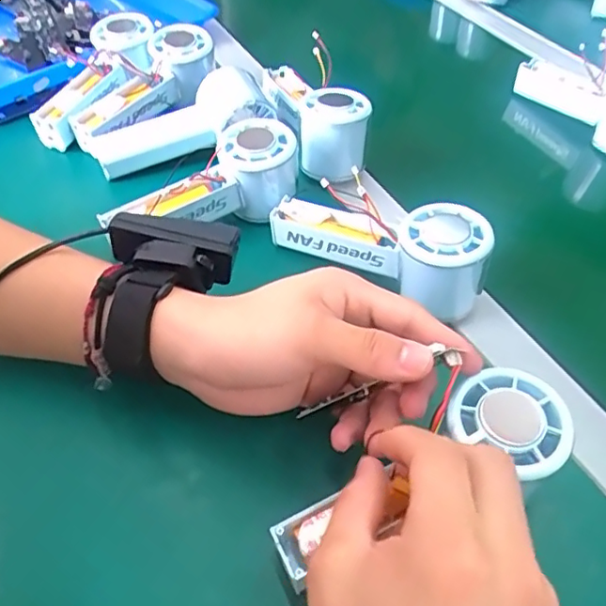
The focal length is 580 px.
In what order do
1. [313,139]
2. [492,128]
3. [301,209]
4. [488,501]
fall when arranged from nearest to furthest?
[488,501] < [301,209] < [313,139] < [492,128]

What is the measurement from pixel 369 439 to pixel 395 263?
14.1cm

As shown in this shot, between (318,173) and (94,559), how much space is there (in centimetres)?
32.1

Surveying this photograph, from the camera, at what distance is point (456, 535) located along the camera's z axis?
19.1 centimetres

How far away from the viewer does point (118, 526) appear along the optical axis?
0.967ft

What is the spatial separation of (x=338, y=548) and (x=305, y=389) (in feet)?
0.370

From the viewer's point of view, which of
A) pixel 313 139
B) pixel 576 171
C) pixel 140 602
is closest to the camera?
pixel 140 602

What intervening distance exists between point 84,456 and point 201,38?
384 mm

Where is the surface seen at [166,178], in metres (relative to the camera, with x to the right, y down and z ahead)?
(-0.108, -0.098, 0.455)

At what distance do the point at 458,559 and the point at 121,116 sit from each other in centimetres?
44.1

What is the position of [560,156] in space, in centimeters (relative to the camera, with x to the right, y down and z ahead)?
(27.2, -15.5, 60.5)

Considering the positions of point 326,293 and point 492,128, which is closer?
point 326,293

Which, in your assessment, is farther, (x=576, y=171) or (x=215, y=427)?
(x=576, y=171)

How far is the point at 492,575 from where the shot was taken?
0.608 feet

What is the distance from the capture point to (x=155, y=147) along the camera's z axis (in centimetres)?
47.8

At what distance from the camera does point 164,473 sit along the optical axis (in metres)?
0.309

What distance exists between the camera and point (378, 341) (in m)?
0.267

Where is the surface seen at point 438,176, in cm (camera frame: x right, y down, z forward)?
(30.7, -28.8, 130.2)

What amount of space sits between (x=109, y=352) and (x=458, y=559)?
19.9cm

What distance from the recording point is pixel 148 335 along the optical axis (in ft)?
0.966

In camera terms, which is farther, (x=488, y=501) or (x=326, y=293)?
(x=326, y=293)

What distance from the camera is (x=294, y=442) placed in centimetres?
30.4

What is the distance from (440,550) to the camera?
0.625ft
